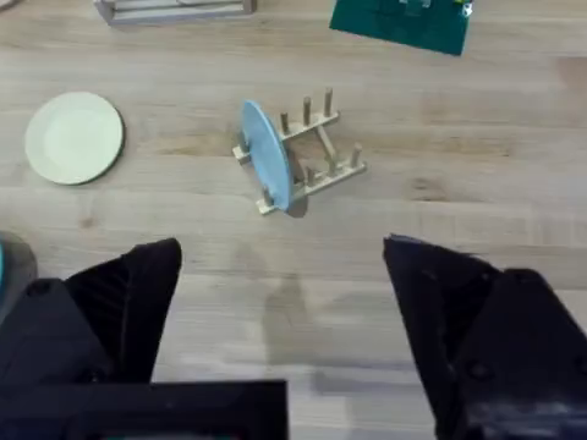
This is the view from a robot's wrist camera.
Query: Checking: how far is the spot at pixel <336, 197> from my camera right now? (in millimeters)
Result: 501 mm
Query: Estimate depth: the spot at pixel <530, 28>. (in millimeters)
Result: 543 mm
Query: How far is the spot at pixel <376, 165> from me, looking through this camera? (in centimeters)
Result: 50.9 cm
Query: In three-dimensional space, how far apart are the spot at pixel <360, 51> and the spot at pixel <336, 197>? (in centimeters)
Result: 18.5 cm
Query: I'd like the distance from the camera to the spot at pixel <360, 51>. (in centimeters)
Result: 54.0 cm
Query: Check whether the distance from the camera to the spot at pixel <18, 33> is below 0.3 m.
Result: no
